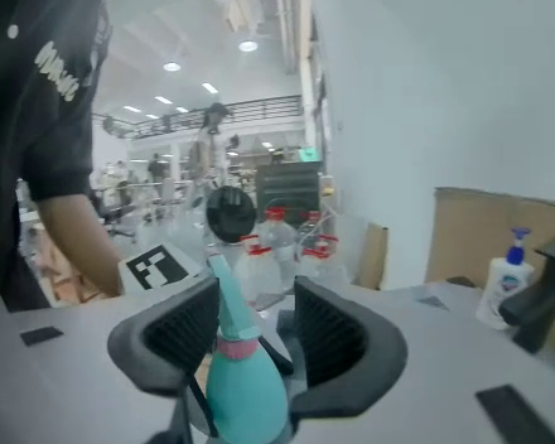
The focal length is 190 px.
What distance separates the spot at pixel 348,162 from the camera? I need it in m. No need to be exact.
Around 1.41 metres.
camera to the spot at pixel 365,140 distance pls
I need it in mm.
Somewhere near 1034 millimetres.
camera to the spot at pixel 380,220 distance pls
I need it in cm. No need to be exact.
It's roughly 100 centimetres from the lens.
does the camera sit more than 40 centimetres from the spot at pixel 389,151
yep
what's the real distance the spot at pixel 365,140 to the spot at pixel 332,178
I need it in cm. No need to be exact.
approx 103 centimetres
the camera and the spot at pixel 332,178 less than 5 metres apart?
yep
